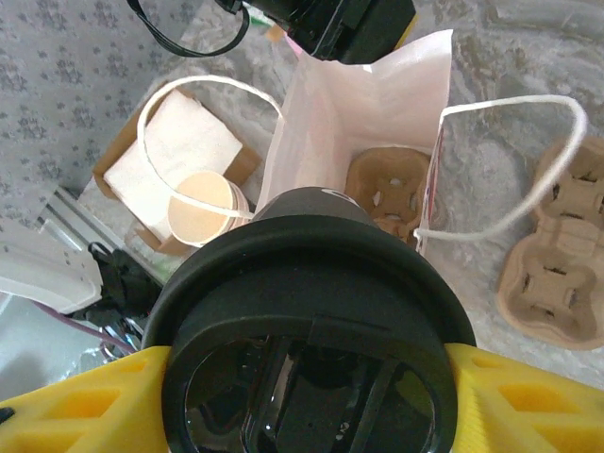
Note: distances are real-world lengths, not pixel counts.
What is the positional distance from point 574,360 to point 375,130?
32.7 centimetres

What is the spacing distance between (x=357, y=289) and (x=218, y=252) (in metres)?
0.032

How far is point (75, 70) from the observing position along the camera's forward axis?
63.1cm

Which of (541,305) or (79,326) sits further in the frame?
(79,326)

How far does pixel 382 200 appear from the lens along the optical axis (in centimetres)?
47.4

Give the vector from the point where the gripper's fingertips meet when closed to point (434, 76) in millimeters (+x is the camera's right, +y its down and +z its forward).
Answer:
(97, -147, 180)

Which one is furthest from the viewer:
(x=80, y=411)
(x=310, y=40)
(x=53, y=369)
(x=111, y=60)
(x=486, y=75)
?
(x=111, y=60)

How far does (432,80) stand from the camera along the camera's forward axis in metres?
0.278

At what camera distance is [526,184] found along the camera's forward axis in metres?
0.444

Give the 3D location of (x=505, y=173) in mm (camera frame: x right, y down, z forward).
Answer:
(251, -67, 454)

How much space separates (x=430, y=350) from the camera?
0.243ft

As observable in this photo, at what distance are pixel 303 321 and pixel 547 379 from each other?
5.0 centimetres

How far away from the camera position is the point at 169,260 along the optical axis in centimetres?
59.0

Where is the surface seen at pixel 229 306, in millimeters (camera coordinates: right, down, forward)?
(-15, 16, 75)

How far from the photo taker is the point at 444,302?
0.089m

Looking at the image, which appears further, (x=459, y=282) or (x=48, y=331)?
(x=48, y=331)

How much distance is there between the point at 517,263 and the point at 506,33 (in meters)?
0.324

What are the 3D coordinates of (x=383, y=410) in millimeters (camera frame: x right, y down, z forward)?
(18, 41, 83)

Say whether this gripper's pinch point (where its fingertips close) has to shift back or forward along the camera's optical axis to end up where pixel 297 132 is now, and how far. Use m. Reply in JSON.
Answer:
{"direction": "forward", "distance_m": 0.198}

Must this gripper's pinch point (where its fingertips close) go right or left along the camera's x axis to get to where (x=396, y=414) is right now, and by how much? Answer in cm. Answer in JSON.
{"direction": "right", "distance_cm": 2.0}

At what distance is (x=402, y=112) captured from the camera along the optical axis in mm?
339

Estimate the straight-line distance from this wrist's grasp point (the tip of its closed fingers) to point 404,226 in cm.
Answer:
37.8

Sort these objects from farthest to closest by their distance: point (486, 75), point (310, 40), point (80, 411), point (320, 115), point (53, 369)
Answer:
point (53, 369) > point (486, 75) > point (320, 115) > point (310, 40) > point (80, 411)

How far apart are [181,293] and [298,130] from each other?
22.8cm

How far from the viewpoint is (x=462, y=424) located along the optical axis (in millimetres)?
80

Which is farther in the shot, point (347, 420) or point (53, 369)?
point (53, 369)

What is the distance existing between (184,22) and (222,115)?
28.6cm
